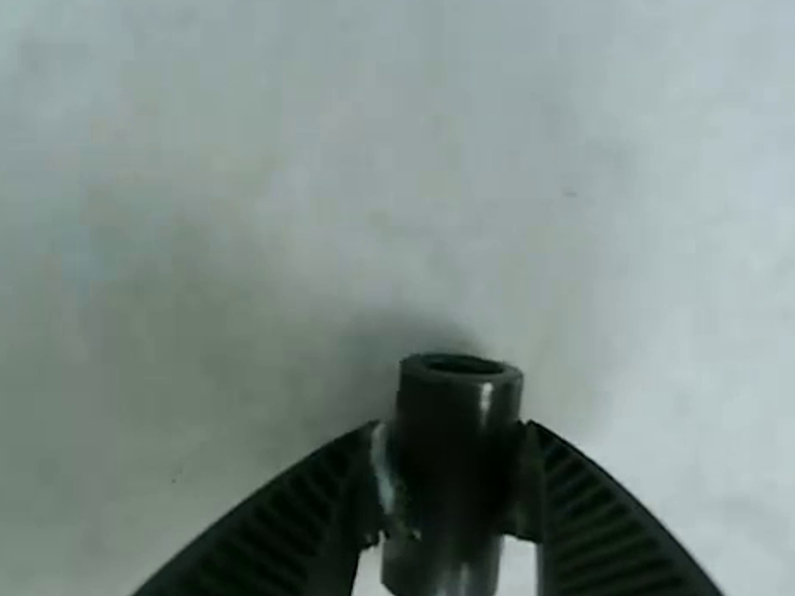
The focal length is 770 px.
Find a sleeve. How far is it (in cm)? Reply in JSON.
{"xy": [453, 493], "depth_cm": 12.4}
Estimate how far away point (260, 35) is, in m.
0.132
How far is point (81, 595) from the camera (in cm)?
15.2
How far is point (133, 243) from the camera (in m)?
0.139
